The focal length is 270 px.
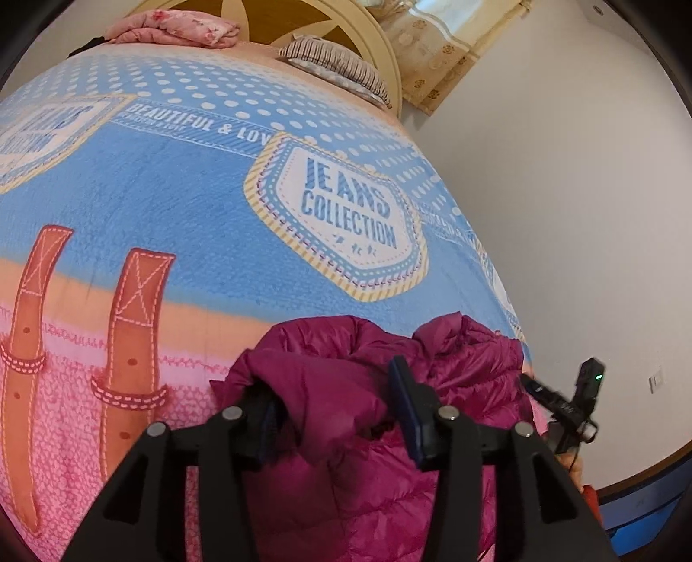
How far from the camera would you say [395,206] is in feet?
1.54

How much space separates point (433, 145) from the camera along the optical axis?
1601mm

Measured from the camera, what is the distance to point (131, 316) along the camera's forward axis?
0.514ft

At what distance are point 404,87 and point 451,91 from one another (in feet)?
1.17

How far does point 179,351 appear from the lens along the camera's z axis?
0.17 m

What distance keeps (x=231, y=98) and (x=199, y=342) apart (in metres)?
0.50

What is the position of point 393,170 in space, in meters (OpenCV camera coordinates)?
(0.138, -0.305, 0.588)

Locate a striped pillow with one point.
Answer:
(337, 65)

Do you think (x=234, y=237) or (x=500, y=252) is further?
(x=500, y=252)

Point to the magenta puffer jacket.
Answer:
[346,483]

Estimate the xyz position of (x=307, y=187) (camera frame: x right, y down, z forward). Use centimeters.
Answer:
(-4.3, -15.3, 35.4)

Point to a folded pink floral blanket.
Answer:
(172,32)

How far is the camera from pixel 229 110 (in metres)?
0.37

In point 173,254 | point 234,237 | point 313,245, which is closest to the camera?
point 173,254

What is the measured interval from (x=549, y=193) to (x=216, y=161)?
1.64m

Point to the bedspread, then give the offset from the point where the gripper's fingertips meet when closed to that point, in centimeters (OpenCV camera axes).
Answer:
(129,207), offset (-20.7, -12.1, 6.1)

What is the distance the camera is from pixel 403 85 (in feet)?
3.88

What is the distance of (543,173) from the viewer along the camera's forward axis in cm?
108.7

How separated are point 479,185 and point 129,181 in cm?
187.7

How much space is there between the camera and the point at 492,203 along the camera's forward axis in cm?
142.1
